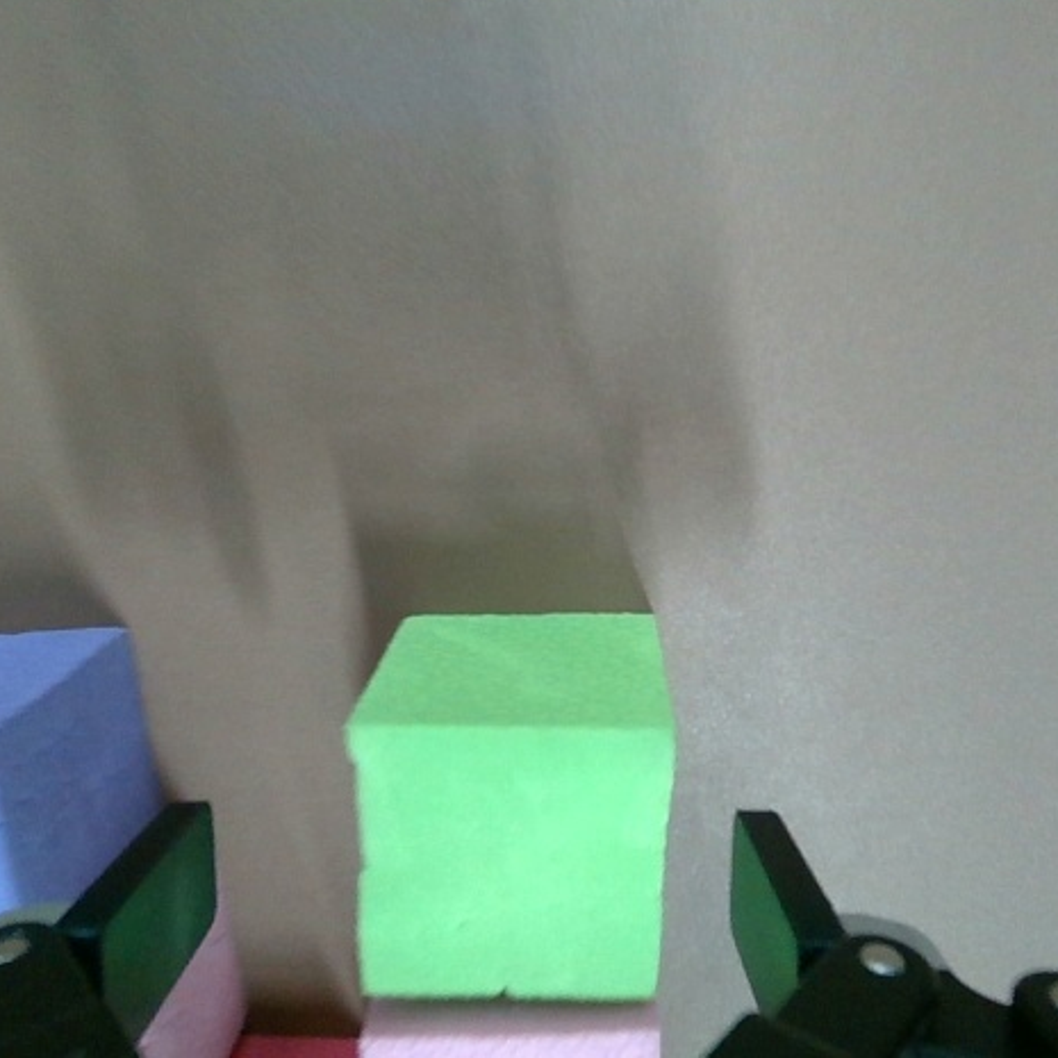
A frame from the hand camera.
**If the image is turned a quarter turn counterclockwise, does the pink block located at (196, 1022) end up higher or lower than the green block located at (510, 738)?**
lower

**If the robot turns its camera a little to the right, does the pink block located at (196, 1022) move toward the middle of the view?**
no

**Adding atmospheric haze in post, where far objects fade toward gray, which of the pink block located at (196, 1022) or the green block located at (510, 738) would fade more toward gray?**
the pink block

